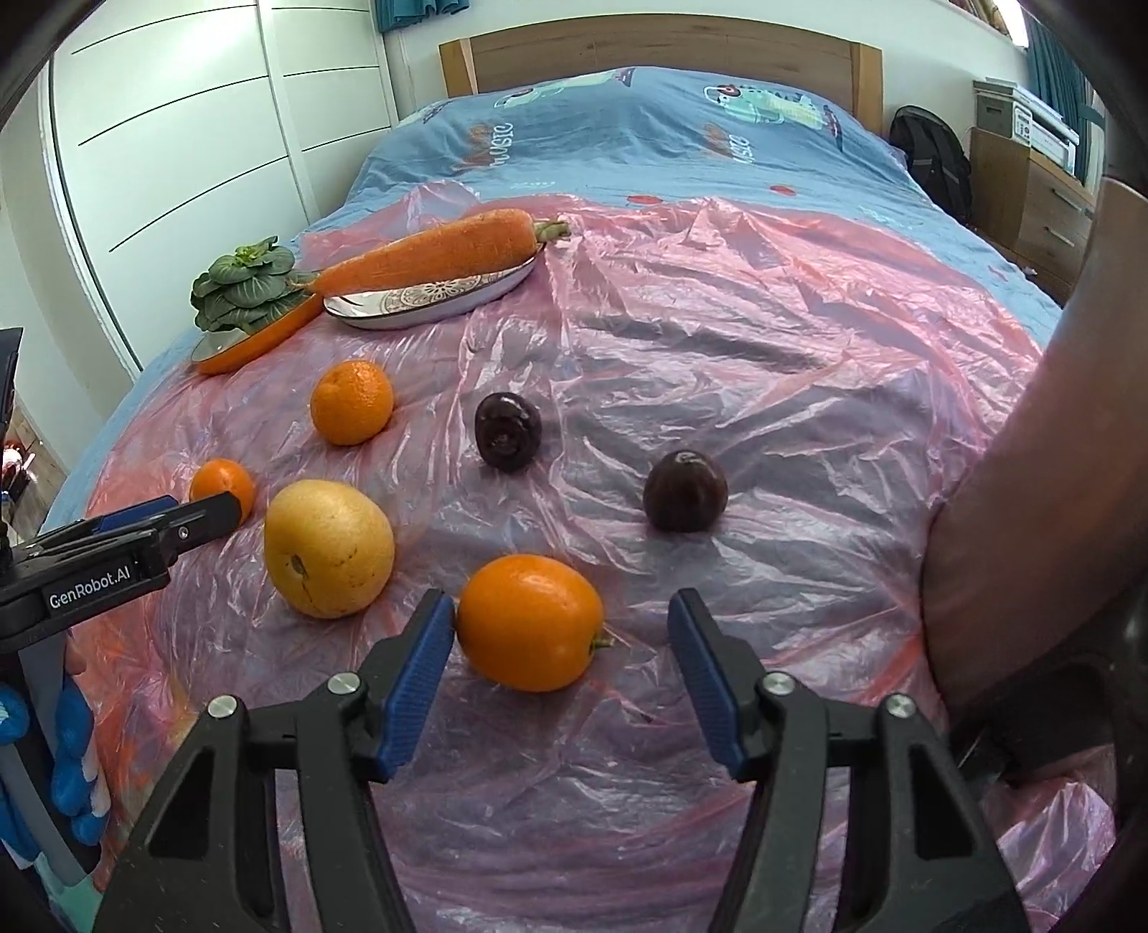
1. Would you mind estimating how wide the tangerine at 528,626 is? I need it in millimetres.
about 40mm
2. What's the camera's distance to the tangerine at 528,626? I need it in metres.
about 0.109m
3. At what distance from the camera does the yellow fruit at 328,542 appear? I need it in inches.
about 4.9in
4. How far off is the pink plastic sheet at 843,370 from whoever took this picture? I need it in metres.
about 0.161m
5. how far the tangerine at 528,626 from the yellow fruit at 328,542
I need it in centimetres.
about 6.9cm
